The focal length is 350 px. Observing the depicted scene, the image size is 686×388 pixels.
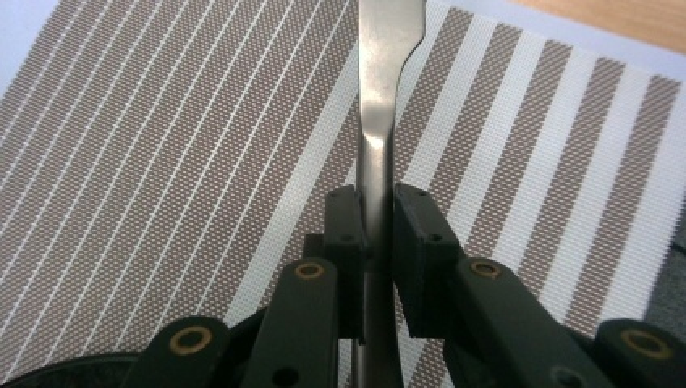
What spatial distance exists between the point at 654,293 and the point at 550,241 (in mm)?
42

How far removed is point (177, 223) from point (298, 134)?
2.62 inches

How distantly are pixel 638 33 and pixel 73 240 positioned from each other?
268mm

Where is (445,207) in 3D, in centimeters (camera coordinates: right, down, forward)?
(4.3, 0.6, 14.6)

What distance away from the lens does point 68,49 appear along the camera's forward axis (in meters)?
0.175

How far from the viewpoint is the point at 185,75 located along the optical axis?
16.7cm

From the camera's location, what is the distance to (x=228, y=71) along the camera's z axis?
0.165 meters

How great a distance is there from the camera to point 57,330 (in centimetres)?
15.1

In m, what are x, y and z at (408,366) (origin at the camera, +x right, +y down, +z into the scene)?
(0.026, 0.068, 0.138)

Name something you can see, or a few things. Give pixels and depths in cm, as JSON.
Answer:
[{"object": "slim metal knife", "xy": [381, 122], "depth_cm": 9.4}, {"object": "striped placemat", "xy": [162, 146], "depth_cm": 16.1}]

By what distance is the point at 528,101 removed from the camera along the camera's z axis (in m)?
0.151

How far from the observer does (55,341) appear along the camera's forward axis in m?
0.150

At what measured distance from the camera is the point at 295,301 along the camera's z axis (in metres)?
0.062

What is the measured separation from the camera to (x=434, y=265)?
2.93 inches

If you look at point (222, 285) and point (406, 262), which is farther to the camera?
point (222, 285)

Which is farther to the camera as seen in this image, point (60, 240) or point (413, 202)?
point (60, 240)

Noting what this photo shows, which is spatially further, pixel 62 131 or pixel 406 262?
pixel 62 131

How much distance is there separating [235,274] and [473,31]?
0.495 feet
